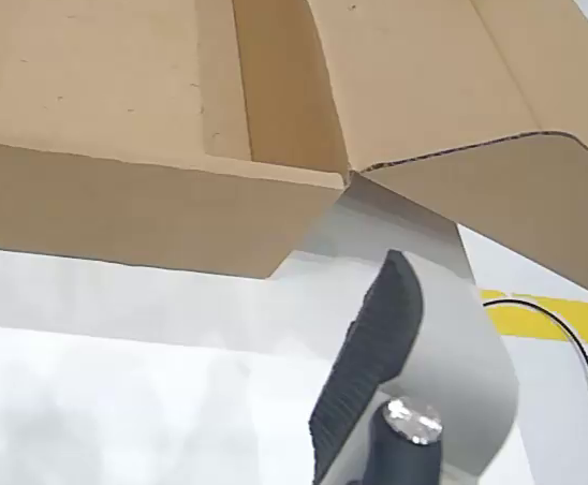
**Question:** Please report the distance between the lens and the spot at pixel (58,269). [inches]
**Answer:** 7.8 inches

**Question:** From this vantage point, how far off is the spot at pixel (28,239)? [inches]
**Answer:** 7.5 inches

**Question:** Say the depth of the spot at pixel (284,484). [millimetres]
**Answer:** 194 millimetres

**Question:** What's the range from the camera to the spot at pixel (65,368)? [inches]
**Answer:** 7.2 inches

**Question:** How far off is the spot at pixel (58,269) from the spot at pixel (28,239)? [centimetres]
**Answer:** 1.8 centimetres

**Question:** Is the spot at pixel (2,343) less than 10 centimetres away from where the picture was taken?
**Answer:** No

